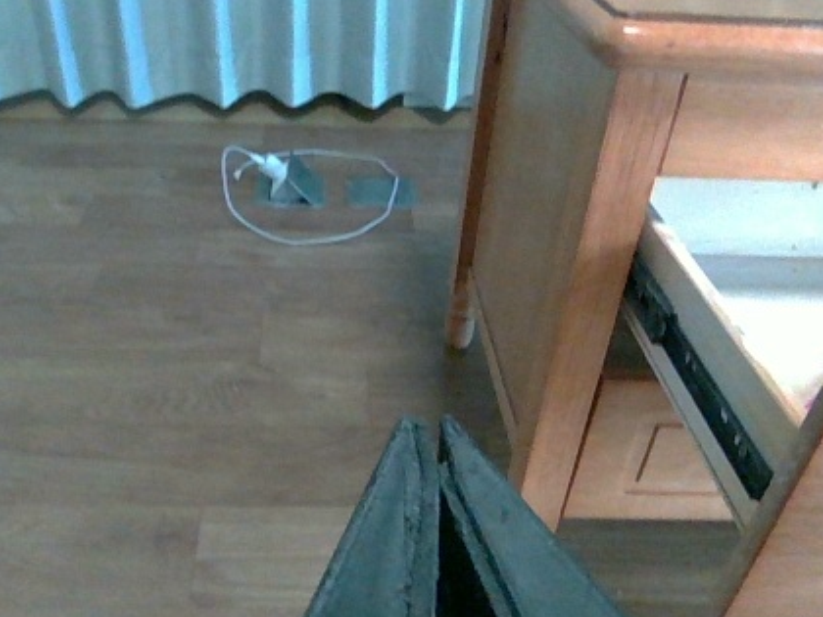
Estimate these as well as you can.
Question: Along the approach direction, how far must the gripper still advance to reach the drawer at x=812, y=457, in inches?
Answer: 6.1 inches

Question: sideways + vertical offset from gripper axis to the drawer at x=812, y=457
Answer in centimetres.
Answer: 17.7 centimetres to the right, 14.4 centimetres down

